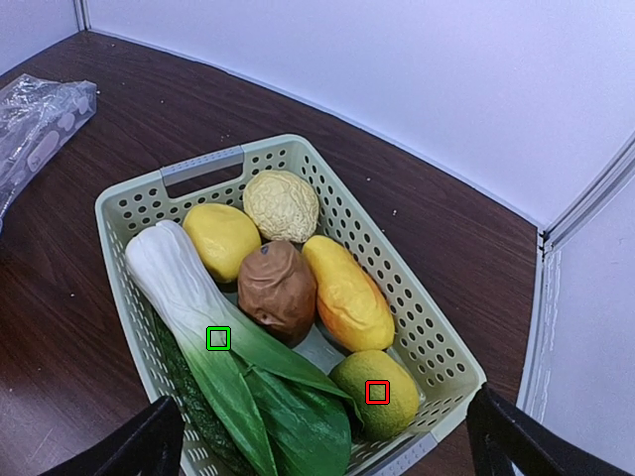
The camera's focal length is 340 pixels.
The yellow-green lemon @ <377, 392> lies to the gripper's right.
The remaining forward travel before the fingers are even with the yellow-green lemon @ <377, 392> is 0.087 meters.
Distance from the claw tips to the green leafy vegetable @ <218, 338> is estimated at 0.136 meters.
